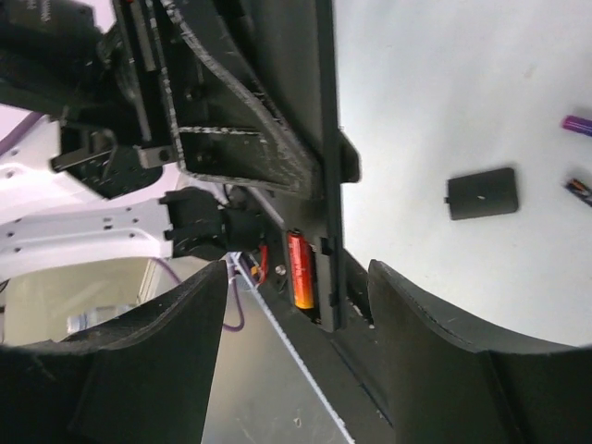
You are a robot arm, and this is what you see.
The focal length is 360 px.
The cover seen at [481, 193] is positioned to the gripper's right.
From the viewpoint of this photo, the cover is 0.305 m away.
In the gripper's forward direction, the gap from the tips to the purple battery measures 0.135 m.
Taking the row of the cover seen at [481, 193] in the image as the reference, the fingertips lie below it.
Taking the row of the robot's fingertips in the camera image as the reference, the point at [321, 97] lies above it.
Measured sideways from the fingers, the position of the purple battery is 0.199 m right.
